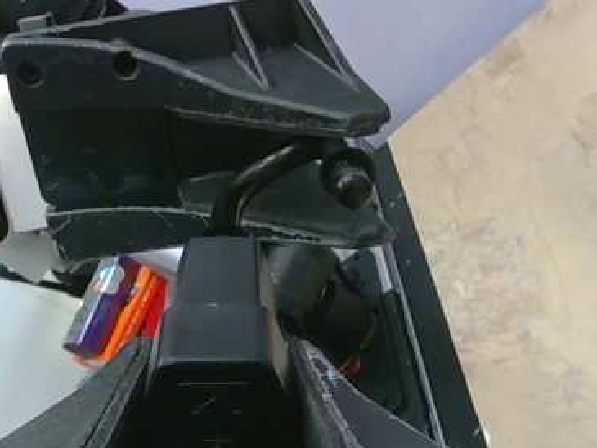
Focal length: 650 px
Quick one: depth of the spot at 583,228? Measure in cm.
=> 50.4 cm
Relative to the camera, is the spot at 486,123 nearer than the spot at 133,126? (yes/no)
=> no
What's the distance from my viewpoint to the spot at 550,41? Measure in cm.
=> 65.4 cm
Can you see whether the spot at 146,53 or the spot at 591,300 is farther from the camera?
=> the spot at 591,300
Please report the distance between the lens and the spot at 262,25. Measure in cm.
=> 22.1 cm
Distance from the spot at 591,300 to the spot at 486,123? Measure in cm.
=> 24.6 cm
